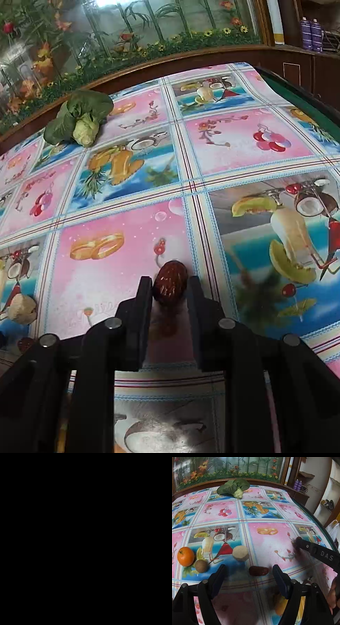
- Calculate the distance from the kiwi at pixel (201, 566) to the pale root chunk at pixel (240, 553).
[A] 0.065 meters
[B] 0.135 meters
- A
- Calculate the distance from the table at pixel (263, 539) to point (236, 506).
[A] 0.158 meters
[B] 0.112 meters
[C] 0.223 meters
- A
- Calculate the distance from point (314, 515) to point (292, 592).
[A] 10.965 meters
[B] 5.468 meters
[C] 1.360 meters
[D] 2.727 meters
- C
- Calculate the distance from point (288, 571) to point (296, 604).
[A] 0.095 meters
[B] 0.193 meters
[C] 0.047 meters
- A
